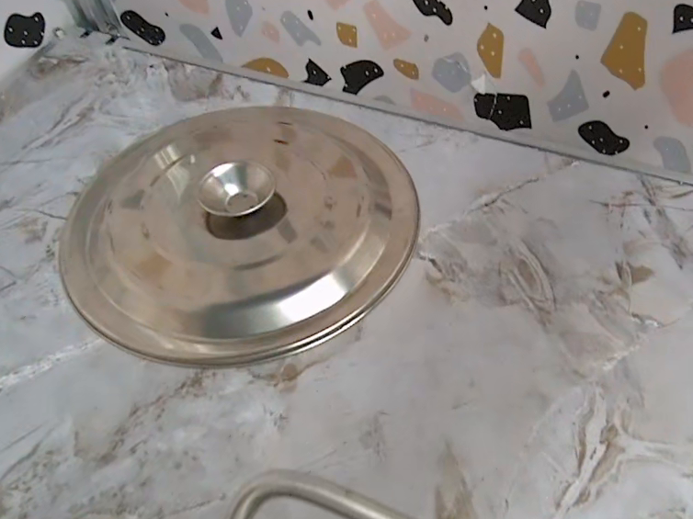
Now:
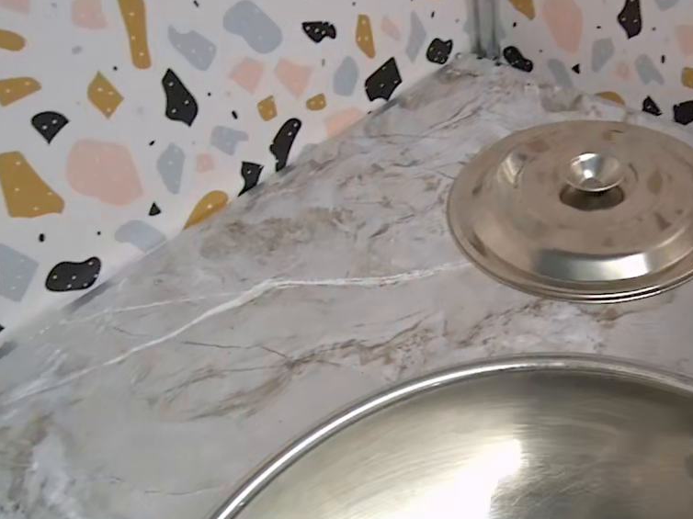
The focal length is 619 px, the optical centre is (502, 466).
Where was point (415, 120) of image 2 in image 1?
[1, 140]
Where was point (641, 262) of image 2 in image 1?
[319, 292]
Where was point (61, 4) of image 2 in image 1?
out of view
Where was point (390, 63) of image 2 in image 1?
out of view
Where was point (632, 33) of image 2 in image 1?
out of view
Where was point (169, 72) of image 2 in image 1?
out of view
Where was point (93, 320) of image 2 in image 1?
out of view
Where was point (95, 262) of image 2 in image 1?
out of view
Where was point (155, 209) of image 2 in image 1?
out of view
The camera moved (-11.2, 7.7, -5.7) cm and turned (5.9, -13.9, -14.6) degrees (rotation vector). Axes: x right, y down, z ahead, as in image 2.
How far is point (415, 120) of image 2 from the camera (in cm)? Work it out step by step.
Same point in image 1: (1, 140)
Lens distortion: small, but non-square pixels can throw off triangulation
Depth ≈ 66.8 cm
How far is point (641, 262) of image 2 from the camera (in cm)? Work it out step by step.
Same point in image 1: (319, 292)
Lens distortion: small, but non-square pixels can throw off triangulation
Depth ≈ 51.4 cm
